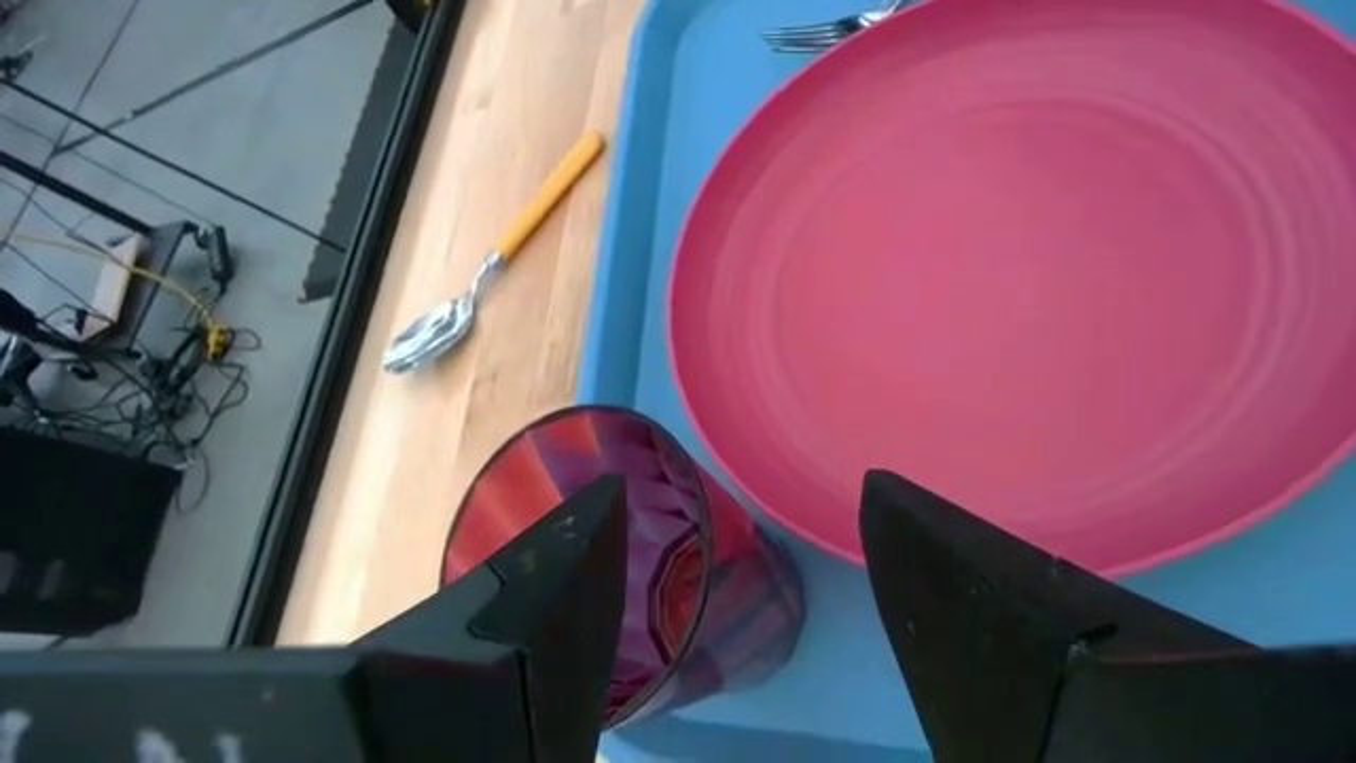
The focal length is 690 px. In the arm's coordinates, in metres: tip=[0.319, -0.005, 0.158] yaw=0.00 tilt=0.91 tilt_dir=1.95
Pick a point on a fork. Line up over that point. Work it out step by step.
Fork: pixel (784, 41)
Going straight down, the gripper lands at: (911, 632)
Error right in the image ≈ -0.020 m
Error up in the image ≈ 0.314 m
Image right, in the arm's axes = (cos(yaw), sin(yaw)) = (cos(0.00), sin(0.00)) = (1.000, 0.000)
Image up, in the arm's axes = (-sin(yaw), cos(yaw)) = (0.000, 1.000)
Move = error right × image right + error up × image up = -0.020 × (1.000, 0.000) + 0.314 × (0.000, 1.000) = (-0.020, 0.314) m
New position = tip + move = (0.319, -0.005) + (-0.020, 0.314) = (0.299, 0.309) m
Length of the move = √((-0.020)² + 0.314²) = 0.315 m
Lined up before the move (within 0.02 m)? 0.315 ≥ 0.02, so no
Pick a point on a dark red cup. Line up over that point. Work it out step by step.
Dark red cup: pixel (712, 617)
Going straight down, the gripper lands at: (911, 632)
Error right in the image ≈ -0.035 m
Error up in the image ≈ -0.005 m (measured in the arm's xy plane; from this camera angle, the point appears above the landing spot)
Image right, in the arm's axes = (cos(yaw), sin(yaw)) = (cos(0.00), sin(0.00)) = (1.000, 0.000)
Image up, in the arm's axes = (-sin(yaw), cos(yaw)) = (0.000, 1.000)
Move = error right × image right + error up × image up = -0.035 × (1.000, 0.000) + (-0.005) × (0.000, 1.000) = (-0.035, -0.005) m
New position = tip + move = (0.319, -0.005) + (-0.035, -0.005) = (0.284, -0.010) m
Length of the move = √((-0.035)² + (-0.005)²) = 0.035 m
Lined up before the move (within 0.02 m)? 0.035 ≥ 0.02, so no
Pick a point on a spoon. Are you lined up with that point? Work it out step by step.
Spoon: pixel (439, 327)
Going straight down, the gripper lands at: (911, 632)
Error right in the image ≈ -0.248 m
Error up in the image ≈ 0.189 m
Image right, in the arm's axes = (cos(yaw), sin(yaw)) = (cos(0.00), sin(0.00)) = (1.000, 0.000)
Image up, in the arm's axes = (-sin(yaw), cos(yaw)) = (0.000, 1.000)
Move = error right × image right + error up × image up = -0.248 × (1.000, 0.000) + 0.189 × (0.000, 1.000) = (-0.248, 0.189) m
New position = tip + move = (0.319, -0.005) + (-0.248, 0.189) = (0.071, 0.184) m
Length of the move = √((-0.248)² + 0.189²) = 0.312 m
Lined up (within 0.02 m)? 0.312 ≥ 0.02, so no
